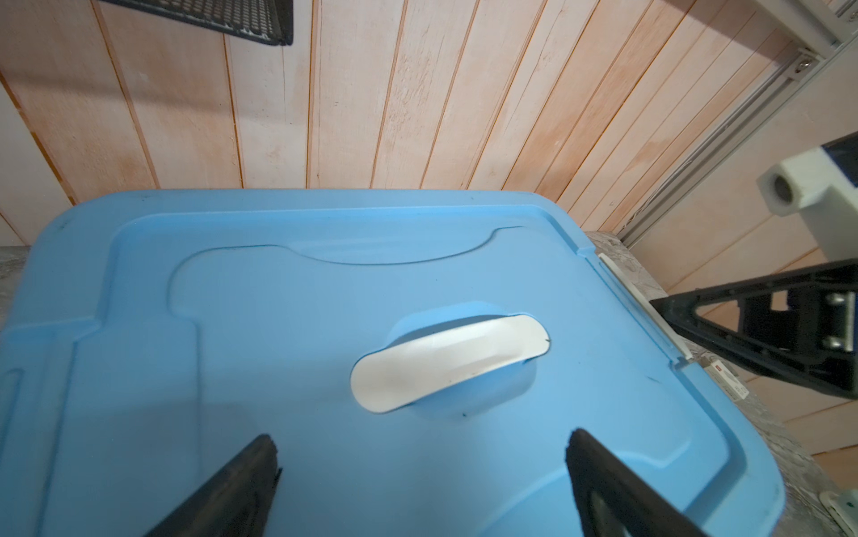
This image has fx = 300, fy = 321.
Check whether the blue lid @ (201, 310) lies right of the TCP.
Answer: no
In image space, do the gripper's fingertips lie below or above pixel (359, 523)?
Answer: above
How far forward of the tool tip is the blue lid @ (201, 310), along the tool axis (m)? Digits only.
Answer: 0.045
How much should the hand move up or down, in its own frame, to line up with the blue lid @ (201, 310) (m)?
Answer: 0.021 up
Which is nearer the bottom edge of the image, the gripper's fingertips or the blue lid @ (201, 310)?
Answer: the gripper's fingertips
